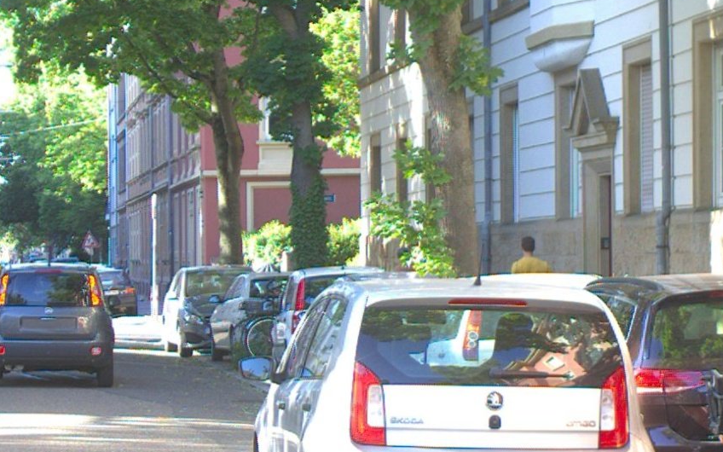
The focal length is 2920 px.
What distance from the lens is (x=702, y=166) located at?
31.7 metres

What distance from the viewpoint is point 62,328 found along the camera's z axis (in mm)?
34900

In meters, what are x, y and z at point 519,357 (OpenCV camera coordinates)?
(0.71, 0.59, 13.20)

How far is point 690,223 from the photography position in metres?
31.8

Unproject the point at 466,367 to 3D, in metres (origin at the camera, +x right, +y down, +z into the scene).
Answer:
(0.47, 0.63, 13.16)

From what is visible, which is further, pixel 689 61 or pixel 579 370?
pixel 689 61

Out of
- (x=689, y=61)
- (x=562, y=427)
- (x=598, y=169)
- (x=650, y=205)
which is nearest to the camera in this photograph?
(x=562, y=427)

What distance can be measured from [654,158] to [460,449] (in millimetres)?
21376

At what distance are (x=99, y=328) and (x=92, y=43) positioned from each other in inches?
823

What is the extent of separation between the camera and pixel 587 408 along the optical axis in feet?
43.3

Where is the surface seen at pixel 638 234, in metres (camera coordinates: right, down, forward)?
(3.42, 0.11, 36.40)

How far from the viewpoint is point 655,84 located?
3427 centimetres

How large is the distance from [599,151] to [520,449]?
25548mm

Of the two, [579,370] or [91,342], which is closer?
[579,370]

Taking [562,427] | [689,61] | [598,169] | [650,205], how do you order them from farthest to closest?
[598,169]
[650,205]
[689,61]
[562,427]

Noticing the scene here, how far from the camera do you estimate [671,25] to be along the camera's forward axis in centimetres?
3317

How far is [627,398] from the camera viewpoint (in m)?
13.3

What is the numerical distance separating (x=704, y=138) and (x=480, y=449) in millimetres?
18820

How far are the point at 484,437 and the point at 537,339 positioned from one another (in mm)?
786

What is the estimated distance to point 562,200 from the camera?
40090 mm

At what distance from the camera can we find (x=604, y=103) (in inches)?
1418

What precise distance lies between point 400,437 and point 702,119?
1903cm

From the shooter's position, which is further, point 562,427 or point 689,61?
point 689,61
